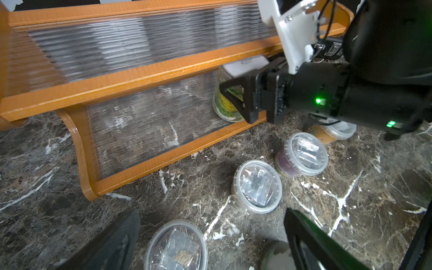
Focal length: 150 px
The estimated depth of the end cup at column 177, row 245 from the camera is 6.8 in.
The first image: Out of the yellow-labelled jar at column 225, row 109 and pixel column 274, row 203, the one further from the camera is the yellow-labelled jar at column 225, row 109.
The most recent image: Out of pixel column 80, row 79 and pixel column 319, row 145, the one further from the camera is pixel column 319, row 145.
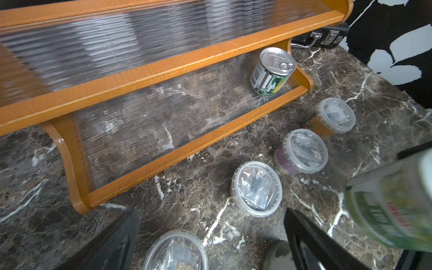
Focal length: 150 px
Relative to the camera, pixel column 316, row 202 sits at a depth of 10.7 in.
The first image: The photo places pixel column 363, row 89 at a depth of 5.3 in.
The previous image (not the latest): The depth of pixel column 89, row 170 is 8.8 in.
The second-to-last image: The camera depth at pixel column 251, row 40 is 8.9 in.
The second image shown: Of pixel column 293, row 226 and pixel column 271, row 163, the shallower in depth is pixel column 293, row 226.
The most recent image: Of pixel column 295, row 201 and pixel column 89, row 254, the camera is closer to pixel column 89, row 254.
